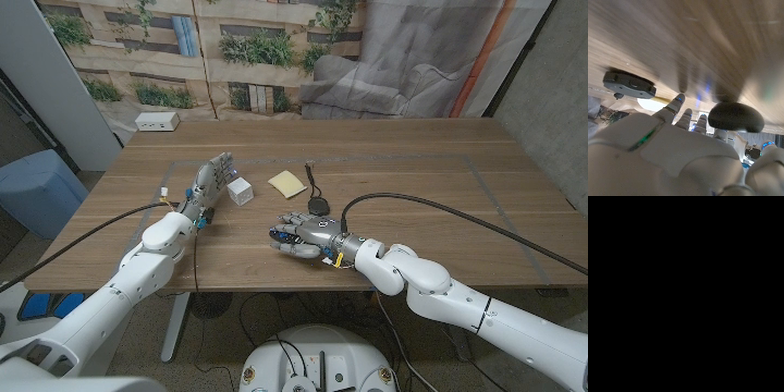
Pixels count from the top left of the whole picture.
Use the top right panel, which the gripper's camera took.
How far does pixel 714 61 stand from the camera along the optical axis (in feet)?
0.30

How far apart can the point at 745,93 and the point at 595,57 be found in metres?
0.17

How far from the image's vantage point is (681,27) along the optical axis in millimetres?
71

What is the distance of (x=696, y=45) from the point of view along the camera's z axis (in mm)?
81

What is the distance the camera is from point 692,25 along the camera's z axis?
0.220 feet

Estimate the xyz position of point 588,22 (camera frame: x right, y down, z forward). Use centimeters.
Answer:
(-5.9, -4.4, 9.2)

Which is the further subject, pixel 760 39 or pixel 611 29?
pixel 611 29

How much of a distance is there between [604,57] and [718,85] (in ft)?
0.39

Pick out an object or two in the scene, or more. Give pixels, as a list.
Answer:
- TV remote [734,116]

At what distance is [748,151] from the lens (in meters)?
0.30

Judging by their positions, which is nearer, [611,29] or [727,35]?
[727,35]

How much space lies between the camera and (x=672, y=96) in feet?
0.81

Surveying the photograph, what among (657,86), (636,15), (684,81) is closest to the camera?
(636,15)

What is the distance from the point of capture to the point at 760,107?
0.18 meters

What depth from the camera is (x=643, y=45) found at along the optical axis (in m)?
0.10

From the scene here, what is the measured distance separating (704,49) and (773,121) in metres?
0.28

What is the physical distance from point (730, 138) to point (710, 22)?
36.5 cm

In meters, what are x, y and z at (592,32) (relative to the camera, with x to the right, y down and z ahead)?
(-0.065, -0.043, 0.103)
